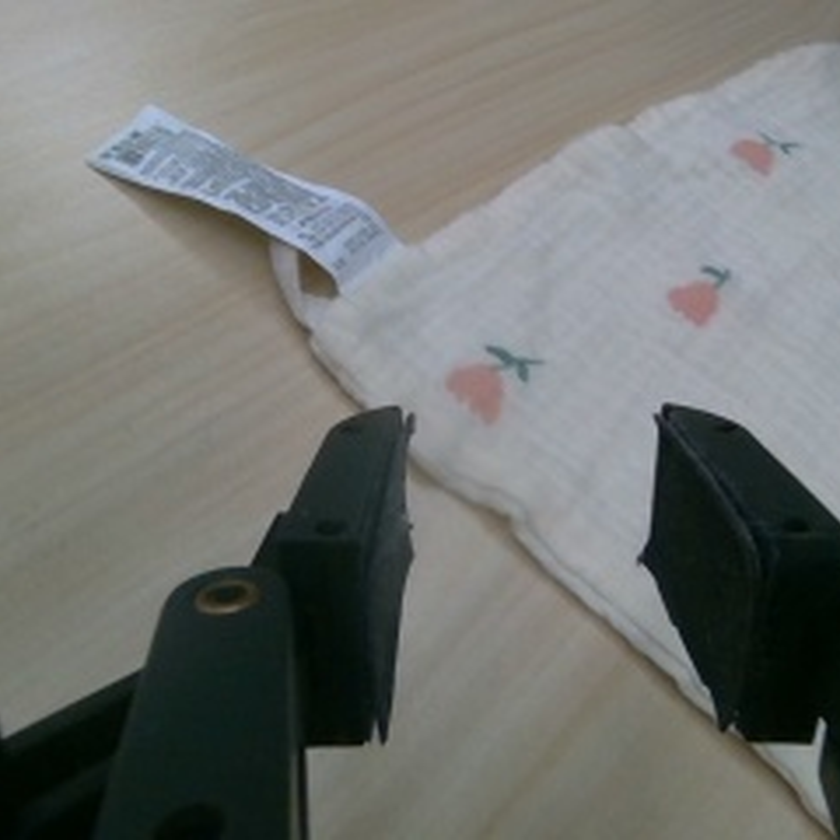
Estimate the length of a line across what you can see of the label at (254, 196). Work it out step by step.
Actual size ≈ 8.8 cm
Edge pixels: (118, 133), (384, 257)
Apparent size = √((384 − 118)² + (257 − 133)²) = 293 px
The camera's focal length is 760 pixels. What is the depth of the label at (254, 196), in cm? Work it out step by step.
Depth = focal length × actual size ÷ apparent size = 760 × 8.8 ÷ 293 = 22.8 cm
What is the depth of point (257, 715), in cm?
5.7
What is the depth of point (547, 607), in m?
0.170
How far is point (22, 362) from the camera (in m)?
0.178
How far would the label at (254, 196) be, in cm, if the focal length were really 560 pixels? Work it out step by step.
Depth = focal length × actual size ÷ apparent size = 560 × 8.8 ÷ 293 = 16.8 cm
